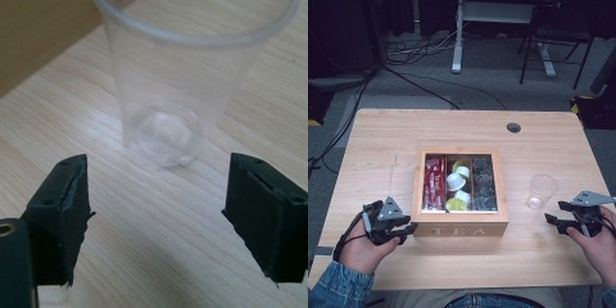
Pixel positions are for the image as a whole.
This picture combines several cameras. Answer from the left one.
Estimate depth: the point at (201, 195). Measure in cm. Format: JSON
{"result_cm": 15.6}

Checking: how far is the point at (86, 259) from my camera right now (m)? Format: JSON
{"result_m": 0.133}

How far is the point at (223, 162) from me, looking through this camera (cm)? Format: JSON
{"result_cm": 16.8}

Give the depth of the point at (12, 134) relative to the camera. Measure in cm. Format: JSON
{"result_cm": 16.6}

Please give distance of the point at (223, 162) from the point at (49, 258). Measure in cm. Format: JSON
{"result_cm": 12.2}

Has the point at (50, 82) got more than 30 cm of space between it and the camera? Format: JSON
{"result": false}

